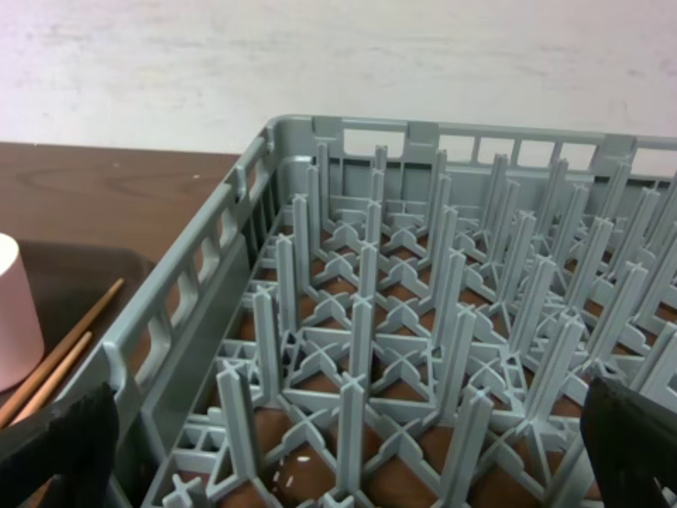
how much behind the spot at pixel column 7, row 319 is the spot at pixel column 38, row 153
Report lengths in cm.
34.4 cm

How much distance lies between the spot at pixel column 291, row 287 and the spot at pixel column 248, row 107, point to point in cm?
36.0 cm

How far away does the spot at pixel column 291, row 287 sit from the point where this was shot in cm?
30.4 cm

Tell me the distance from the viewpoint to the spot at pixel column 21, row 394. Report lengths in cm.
28.8 cm

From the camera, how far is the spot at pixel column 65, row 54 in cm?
57.4 cm

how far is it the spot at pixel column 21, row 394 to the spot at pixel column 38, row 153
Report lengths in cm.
44.7 cm

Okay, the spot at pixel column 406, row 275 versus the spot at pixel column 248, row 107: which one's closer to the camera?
the spot at pixel column 406, row 275

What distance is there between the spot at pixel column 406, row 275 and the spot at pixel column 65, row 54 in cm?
51.7 cm

